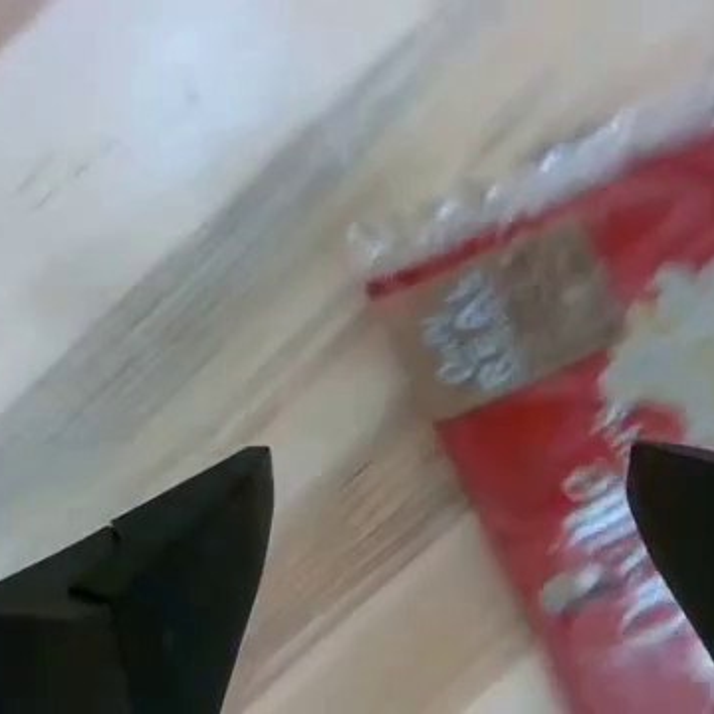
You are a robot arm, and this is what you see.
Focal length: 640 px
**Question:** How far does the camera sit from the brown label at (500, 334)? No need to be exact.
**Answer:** I'd estimate 5 in.

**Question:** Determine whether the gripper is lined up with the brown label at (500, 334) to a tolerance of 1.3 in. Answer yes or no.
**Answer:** yes

